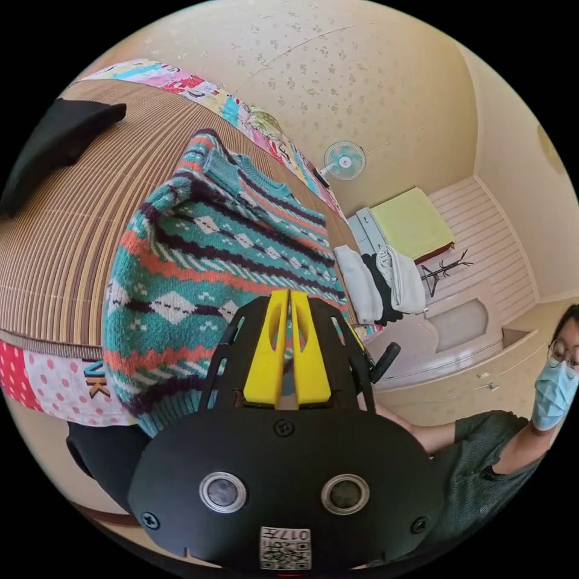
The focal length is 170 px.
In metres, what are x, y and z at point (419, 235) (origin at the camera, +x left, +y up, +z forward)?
(-1.979, 0.936, 2.102)

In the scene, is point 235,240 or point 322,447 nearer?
point 322,447

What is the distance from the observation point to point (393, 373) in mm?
2611

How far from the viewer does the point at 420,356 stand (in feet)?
7.74

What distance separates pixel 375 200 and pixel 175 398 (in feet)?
10.51

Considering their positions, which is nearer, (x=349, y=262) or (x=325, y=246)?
(x=325, y=246)

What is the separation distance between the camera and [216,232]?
28.2 cm

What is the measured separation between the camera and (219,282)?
0.800 ft

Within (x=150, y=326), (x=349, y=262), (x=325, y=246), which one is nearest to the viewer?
(x=150, y=326)

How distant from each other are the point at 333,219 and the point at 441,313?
8.457 feet

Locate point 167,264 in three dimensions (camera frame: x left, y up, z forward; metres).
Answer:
(0.168, 0.042, 0.190)

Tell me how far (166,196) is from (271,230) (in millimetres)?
285

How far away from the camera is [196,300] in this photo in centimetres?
20.1

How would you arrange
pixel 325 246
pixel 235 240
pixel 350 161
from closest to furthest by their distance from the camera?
pixel 235 240 < pixel 325 246 < pixel 350 161

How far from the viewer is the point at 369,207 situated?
2.52 metres

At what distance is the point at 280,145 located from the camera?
1.05m

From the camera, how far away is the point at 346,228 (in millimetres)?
1402

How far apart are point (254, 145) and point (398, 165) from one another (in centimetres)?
226.7

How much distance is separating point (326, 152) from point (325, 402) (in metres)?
2.07

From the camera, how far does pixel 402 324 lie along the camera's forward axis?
102.74 inches

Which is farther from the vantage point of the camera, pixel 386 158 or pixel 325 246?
pixel 386 158

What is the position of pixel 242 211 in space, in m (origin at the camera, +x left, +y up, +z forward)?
(0.110, 0.187, 0.342)

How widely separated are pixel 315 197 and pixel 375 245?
1.65m
